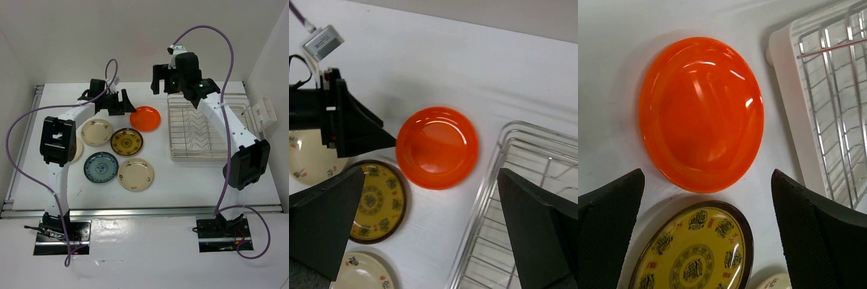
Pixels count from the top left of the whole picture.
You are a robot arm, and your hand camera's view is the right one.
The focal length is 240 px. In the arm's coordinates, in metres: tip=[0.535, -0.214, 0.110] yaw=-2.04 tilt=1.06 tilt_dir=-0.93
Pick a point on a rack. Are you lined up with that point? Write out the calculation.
Rack: at (847, 108)
Going straight down, the gripper lands at: (659, 166)
Gap right in the picture ~ 0.337 m
Gap up in the picture ~ 0.087 m
Picture right, in the arm's axes = (cos(yaw), sin(yaw)) = (cos(-2.04), sin(-2.04)) = (-0.452, -0.892)
Picture up, in the arm's axes = (-sin(yaw), cos(yaw)) = (0.892, -0.452)
Move = gap right * picture right + gap up * picture up = 0.337 * (-0.452, -0.892) + 0.087 * (0.892, -0.452) = (-0.075, -0.340) m
New position = tip + move = (0.535, -0.214) + (-0.075, -0.340) = (0.460, -0.554) m
Length of the move = sqrt((-0.075)**2 + (-0.340)**2) = 0.348 m
Lined up (within 0.02 m)? 0.348 >= 0.02, so no
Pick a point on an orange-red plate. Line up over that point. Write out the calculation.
Orange-red plate: at (702, 115)
Going straight down, the gripper lands at: (659, 166)
Gap right in the picture ~ 0.050 m
Gap up in the picture ~ 0.050 m
Picture right, in the arm's axes = (cos(yaw), sin(yaw)) = (cos(-2.04), sin(-2.04)) = (-0.452, -0.892)
Picture up, in the arm's axes = (-sin(yaw), cos(yaw)) = (0.892, -0.452)
Move = gap right * picture right + gap up * picture up = 0.050 * (-0.452, -0.892) + 0.050 * (0.892, -0.452) = (0.022, -0.067) m
New position = tip + move = (0.535, -0.214) + (0.022, -0.067) = (0.557, -0.281) m
Length of the move = sqrt(0.022**2 + (-0.067)**2) = 0.071 m
Lined up to begin with (within 0.02 m)? 0.071 >= 0.02, so no
